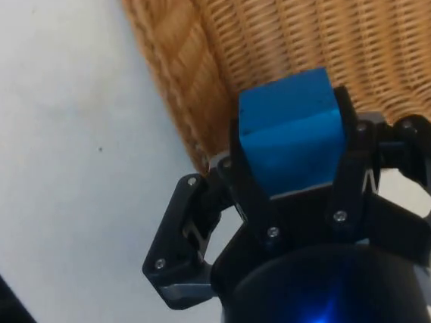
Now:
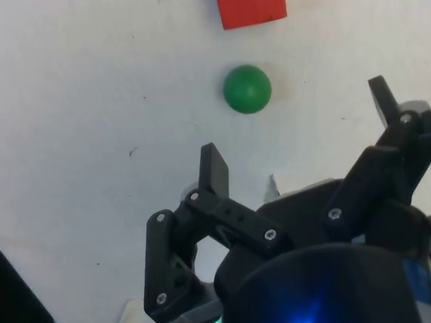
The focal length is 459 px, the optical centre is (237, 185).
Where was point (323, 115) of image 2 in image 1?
out of view
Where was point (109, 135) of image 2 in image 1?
out of view
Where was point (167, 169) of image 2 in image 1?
out of view
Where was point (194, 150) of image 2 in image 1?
out of view
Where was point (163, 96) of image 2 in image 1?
out of view
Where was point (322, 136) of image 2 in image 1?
out of view
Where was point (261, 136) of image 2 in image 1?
out of view
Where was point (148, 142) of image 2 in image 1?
out of view
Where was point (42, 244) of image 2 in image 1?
out of view
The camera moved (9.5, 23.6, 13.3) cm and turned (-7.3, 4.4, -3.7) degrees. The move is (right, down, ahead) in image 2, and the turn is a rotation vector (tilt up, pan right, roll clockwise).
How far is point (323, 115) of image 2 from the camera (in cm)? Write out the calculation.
Match in image 1: out of view, so can't triangulate
Depth ≈ 46.4 cm
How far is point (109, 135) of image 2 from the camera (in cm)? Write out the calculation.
Match in image 1: out of view, so can't triangulate
Depth ≈ 48.4 cm
